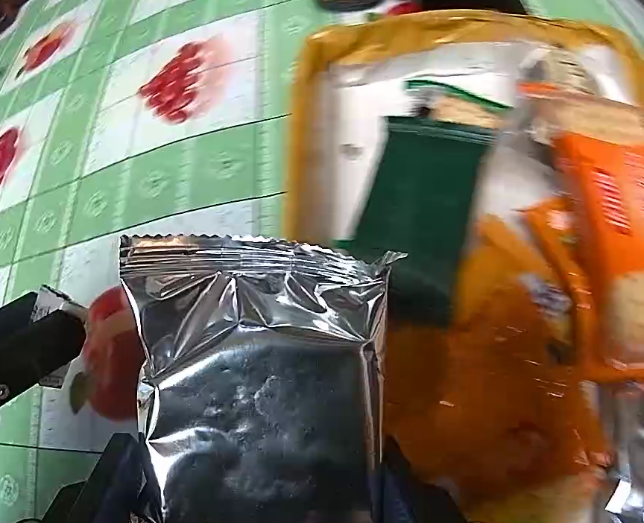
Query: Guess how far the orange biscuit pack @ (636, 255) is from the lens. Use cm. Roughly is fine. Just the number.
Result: 13
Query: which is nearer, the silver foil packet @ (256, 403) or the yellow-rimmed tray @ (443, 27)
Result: silver foil packet
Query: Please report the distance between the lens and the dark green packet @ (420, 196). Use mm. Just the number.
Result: 187
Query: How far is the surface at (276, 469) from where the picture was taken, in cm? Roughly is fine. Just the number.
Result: 9
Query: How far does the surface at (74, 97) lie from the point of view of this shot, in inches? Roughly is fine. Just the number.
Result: 14
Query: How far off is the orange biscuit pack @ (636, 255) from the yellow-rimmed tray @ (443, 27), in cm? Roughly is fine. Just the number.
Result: 16
